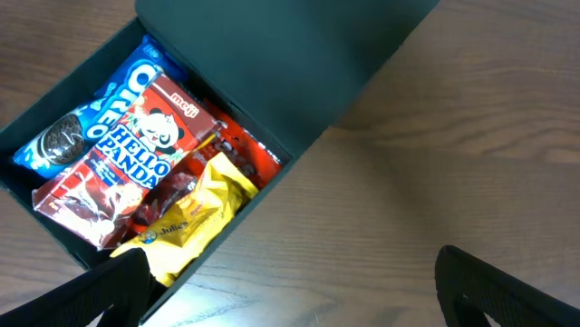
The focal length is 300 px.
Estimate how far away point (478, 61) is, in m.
0.375
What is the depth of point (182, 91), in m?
0.246
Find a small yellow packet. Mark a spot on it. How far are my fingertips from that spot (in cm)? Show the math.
Where the fingertips would meet: pixel (286, 270), depth ≈ 9.5 cm
Small yellow packet: pixel (174, 241), depth ≈ 23.1 cm
Forward = object depth − fingertip depth = 23.1 − 9.5 = 13.6 cm
Right of the fingertips ≈ -8.9 cm
Down from the fingertips ≈ 2.7 cm
Straight-line distance = √(forward² + right² + down²) = √(13.6² + (-8.9)² + 2.7²) = 16.5 cm
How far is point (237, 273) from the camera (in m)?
0.313
